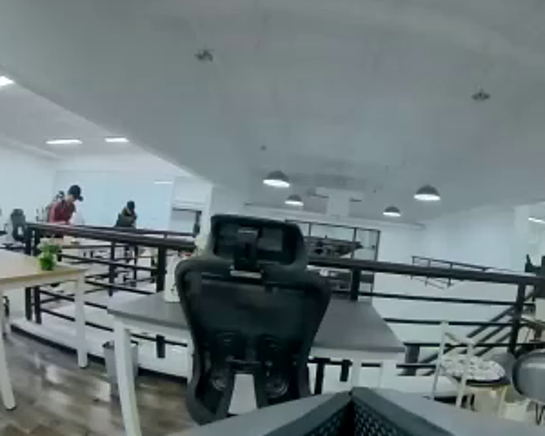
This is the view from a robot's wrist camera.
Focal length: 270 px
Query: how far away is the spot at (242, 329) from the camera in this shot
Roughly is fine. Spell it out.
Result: ninety-two centimetres
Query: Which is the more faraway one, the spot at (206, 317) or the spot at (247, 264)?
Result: the spot at (206, 317)
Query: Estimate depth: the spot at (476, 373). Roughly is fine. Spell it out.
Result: one hundred six centimetres
